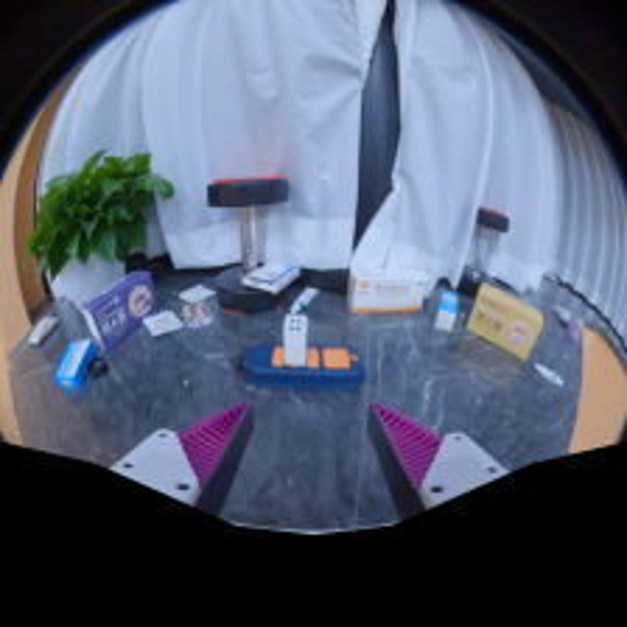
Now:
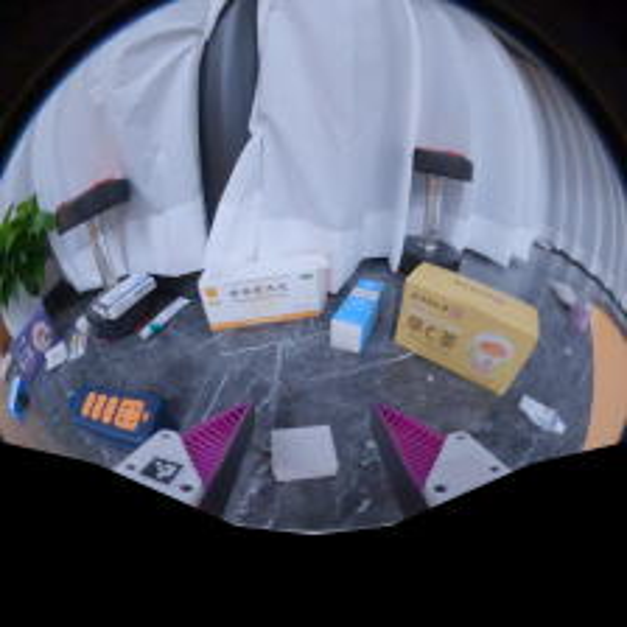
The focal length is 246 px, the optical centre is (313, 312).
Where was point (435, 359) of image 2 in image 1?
[489, 338]
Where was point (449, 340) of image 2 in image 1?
[498, 325]
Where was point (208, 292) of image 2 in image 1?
[361, 284]
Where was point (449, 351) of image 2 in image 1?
[497, 332]
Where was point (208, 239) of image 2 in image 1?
[356, 247]
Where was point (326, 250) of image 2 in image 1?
[426, 269]
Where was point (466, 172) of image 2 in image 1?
[505, 226]
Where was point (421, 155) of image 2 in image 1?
[483, 213]
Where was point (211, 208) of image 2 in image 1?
[360, 226]
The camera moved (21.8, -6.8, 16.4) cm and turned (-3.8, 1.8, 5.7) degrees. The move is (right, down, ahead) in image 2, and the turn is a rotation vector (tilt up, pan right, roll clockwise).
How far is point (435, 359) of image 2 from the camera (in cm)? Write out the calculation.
In image 1: (489, 338)
Lens distortion: too large to triangulate
Depth by eye: about 27.6 cm
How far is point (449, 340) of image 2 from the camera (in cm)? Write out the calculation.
In image 1: (498, 325)
Lens distortion: too large to triangulate
Depth by eye: about 25.1 cm
